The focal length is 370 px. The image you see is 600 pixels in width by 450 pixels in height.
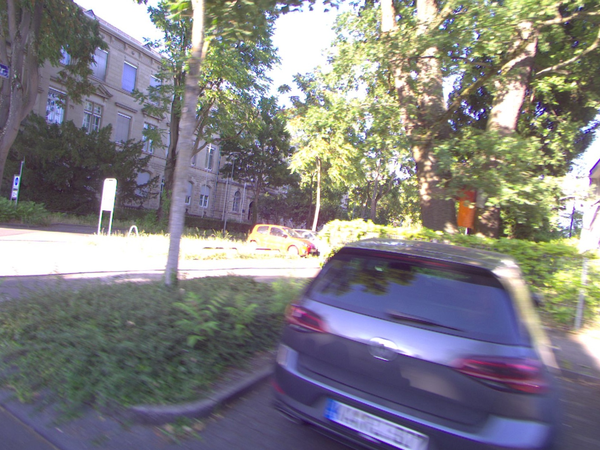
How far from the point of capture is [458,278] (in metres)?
2.13

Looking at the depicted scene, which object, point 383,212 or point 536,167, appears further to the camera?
point 383,212

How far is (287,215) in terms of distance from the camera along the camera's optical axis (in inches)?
1824

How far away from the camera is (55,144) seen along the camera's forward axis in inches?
884

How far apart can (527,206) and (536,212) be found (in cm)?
94

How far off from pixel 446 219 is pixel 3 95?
67.9ft

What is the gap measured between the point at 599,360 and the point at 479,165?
4.61 metres

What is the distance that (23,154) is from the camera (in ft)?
73.4

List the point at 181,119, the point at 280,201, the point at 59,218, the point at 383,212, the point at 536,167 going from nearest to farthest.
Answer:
1. the point at 181,119
2. the point at 536,167
3. the point at 59,218
4. the point at 280,201
5. the point at 383,212

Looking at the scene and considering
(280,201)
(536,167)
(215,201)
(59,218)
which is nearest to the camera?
(536,167)

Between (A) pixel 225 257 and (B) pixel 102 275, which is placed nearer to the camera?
(B) pixel 102 275

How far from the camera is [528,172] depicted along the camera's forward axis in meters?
9.90

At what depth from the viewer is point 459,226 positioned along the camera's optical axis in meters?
11.7

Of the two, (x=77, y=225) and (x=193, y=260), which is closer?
(x=193, y=260)

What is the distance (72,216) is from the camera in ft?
79.3

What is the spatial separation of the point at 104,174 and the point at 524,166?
903 inches

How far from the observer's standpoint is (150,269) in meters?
8.71

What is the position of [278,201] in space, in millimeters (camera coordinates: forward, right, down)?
(46114, -2758, -2858)

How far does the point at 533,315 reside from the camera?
205 cm

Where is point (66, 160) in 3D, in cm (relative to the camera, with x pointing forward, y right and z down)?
(2526, -1604, -429)

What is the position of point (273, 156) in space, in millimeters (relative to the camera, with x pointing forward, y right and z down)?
(35749, -2535, -6299)

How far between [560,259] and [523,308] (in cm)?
593

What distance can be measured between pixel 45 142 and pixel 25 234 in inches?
399
